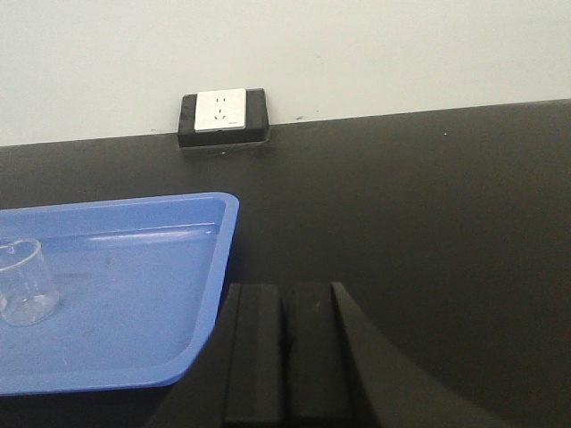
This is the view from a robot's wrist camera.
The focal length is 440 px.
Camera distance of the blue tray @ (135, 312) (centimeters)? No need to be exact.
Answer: 37
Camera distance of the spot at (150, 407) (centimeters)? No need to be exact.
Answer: 28
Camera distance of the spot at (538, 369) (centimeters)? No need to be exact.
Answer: 29
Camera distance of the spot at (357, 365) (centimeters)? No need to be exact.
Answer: 8
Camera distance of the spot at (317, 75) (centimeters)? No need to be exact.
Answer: 77
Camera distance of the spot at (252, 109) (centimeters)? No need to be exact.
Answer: 74
